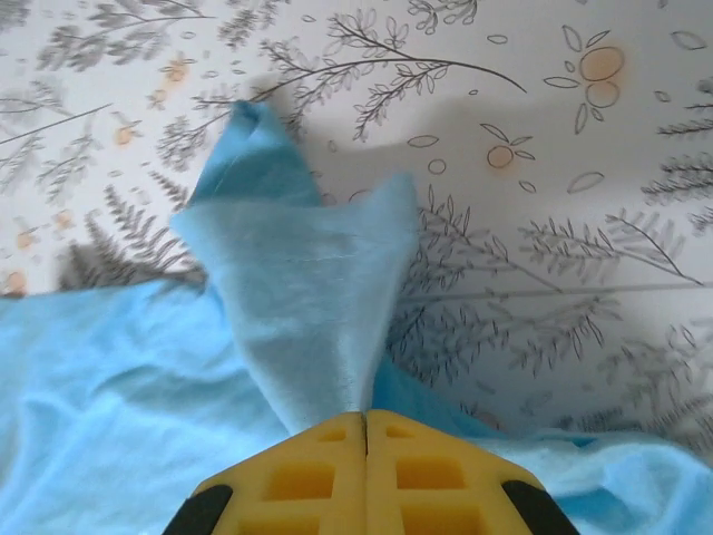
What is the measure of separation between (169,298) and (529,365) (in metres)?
0.154

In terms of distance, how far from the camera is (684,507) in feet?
0.425

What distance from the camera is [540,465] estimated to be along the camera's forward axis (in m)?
0.133

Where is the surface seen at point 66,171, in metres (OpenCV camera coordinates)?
(-0.154, -0.050, 0.225)

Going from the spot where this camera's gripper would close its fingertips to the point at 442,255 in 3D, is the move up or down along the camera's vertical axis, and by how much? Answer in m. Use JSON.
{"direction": "up", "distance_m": 0.040}

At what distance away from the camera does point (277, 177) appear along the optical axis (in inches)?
6.97

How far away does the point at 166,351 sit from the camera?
0.655 feet

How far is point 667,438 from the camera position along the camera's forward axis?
0.456 ft

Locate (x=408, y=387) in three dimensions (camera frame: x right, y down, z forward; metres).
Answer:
(0.017, 0.043, 0.156)

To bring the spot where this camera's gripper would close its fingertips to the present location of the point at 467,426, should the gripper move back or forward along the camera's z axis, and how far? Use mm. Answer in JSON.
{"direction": "forward", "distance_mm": 60}

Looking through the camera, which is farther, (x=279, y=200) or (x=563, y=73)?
(x=279, y=200)

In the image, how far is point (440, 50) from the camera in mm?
160

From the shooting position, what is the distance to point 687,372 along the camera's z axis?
137 mm

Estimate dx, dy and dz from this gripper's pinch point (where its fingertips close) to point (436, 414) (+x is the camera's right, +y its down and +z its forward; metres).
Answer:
(0.025, 0.016, 0.058)

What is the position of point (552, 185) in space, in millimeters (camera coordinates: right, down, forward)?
(66, -28, 149)

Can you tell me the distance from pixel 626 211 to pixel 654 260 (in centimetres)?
1.8

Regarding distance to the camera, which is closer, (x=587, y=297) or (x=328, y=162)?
(x=587, y=297)

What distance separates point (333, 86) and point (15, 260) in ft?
0.675

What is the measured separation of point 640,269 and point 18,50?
0.316 meters

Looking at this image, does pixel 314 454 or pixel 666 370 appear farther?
pixel 666 370

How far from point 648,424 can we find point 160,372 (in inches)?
7.73

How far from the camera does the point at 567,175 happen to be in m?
0.147

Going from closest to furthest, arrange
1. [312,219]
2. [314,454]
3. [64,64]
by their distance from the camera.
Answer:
[314,454], [312,219], [64,64]

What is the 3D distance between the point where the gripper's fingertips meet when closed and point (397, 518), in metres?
0.039

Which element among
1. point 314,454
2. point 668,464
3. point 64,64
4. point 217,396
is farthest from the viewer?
point 64,64

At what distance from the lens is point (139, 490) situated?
21.0 centimetres

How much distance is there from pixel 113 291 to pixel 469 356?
0.168m
